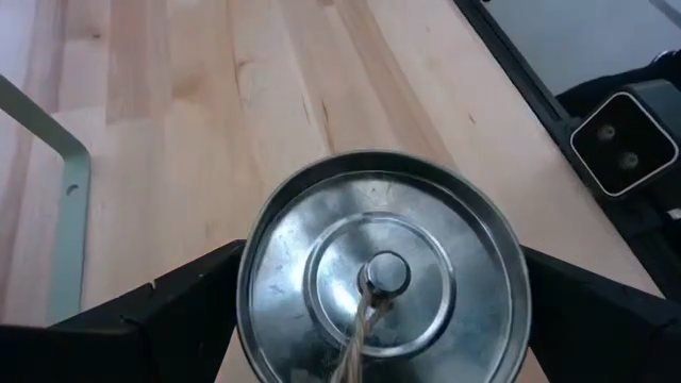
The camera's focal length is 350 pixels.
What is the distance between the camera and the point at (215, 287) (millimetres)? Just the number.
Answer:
84
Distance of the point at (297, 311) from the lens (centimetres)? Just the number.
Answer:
9.8
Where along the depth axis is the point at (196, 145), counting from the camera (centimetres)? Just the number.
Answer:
22.8
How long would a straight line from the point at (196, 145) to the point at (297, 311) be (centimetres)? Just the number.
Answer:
16.8
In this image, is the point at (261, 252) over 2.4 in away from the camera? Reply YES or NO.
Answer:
YES
